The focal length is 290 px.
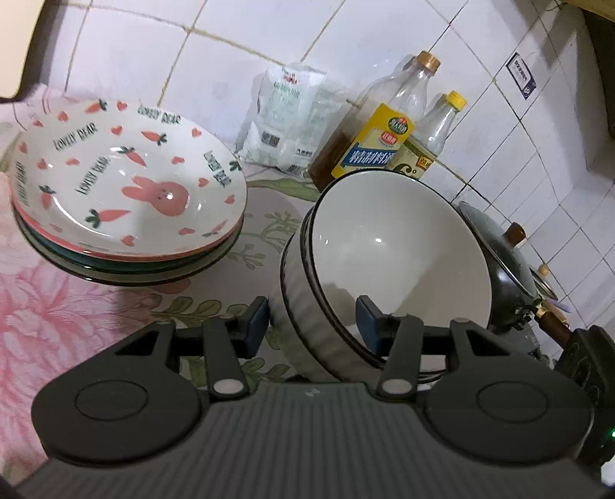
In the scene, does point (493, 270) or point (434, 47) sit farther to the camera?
point (493, 270)

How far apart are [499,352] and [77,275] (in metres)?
0.191

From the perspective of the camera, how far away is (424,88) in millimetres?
344

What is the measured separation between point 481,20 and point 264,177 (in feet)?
1.438

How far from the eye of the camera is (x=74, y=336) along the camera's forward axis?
4.69 inches

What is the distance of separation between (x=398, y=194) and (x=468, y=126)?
42.3 centimetres

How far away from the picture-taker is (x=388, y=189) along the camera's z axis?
0.167 meters

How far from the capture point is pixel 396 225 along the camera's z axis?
18.0 cm

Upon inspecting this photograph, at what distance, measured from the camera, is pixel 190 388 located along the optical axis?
0.057 meters

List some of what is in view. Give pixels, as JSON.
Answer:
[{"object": "flowered tablecloth", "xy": [58, 307]}]

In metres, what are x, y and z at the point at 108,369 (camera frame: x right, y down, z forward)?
(-0.054, 0.035, 0.057)

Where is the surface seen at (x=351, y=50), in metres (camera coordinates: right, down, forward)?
(0.056, -0.253, 0.325)

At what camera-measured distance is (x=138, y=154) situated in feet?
0.731

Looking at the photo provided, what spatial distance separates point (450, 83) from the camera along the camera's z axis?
38.6cm

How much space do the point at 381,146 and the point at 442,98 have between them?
0.512ft

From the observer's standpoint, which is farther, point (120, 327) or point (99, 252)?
point (120, 327)

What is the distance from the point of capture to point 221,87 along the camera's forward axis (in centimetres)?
32.6

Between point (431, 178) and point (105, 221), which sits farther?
point (431, 178)
